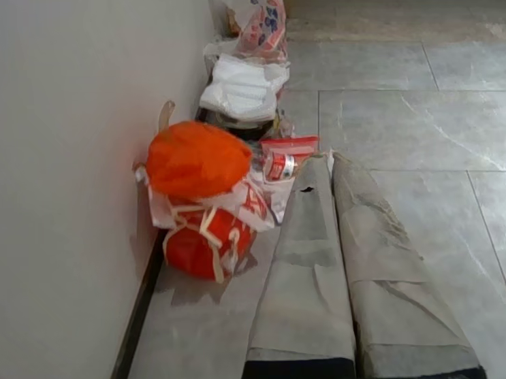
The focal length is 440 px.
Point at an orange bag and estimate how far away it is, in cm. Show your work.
Pixel: (197, 162)
Edges: (148, 151), (246, 172)
Apparent size = sqrt((246 - 148)**2 + (172 - 151)**2) = 100 px
True size ~ 19.0 cm
Distance from the camera = focal length * true size / apparent size = 440 * 19.0 / 100 = 83.6 cm
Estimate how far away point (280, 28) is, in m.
1.545
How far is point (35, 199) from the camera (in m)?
0.554
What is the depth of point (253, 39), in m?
1.491
